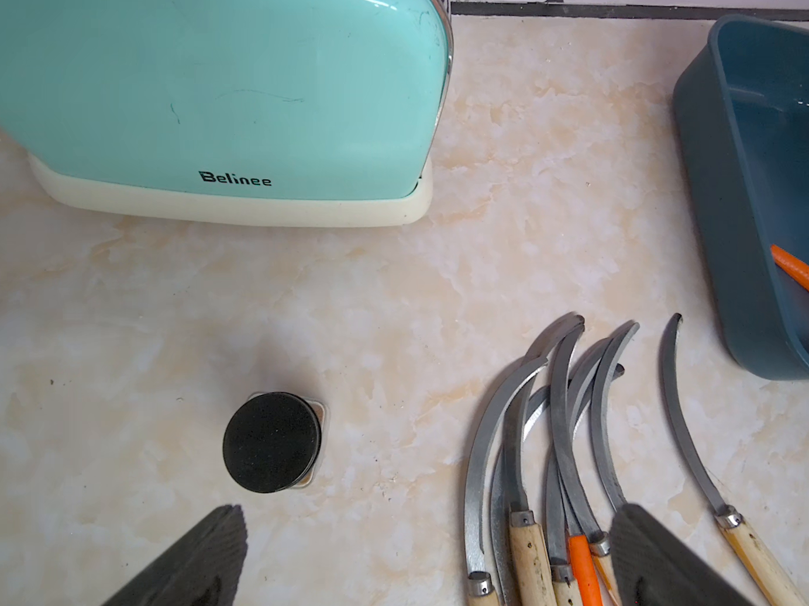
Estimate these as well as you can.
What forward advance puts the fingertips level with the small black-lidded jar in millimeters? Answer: 72 mm.
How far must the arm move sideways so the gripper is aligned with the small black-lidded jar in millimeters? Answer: Left 69 mm.
